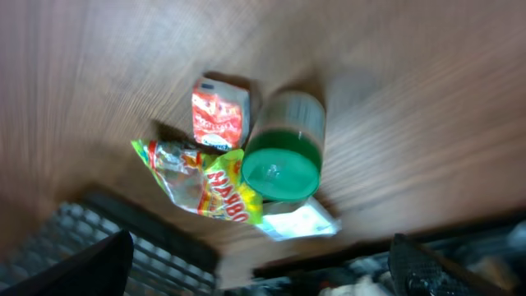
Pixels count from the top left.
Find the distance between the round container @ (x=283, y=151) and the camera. ~196 mm
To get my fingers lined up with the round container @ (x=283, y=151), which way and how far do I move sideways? right: 17 mm
